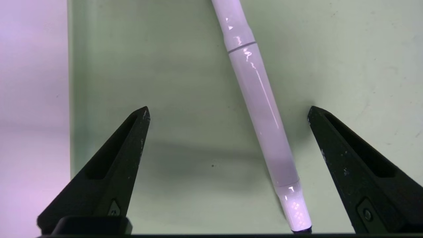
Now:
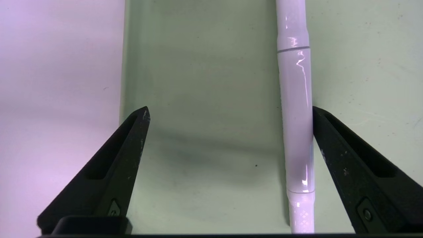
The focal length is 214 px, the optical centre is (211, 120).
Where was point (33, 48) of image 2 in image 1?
out of view
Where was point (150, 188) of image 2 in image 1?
hidden
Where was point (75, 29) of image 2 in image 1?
[12, 33]
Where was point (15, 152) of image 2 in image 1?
out of view
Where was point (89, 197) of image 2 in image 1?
on the gripper
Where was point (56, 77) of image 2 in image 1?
out of view
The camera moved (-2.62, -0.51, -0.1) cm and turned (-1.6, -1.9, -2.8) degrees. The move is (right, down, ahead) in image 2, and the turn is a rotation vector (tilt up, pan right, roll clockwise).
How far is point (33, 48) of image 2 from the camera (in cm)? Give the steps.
In image 1: out of view, so can't triangulate
Depth ~ 12.9 cm
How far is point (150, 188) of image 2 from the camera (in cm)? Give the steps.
In image 1: hidden, so can't triangulate
Depth ~ 13.9 cm
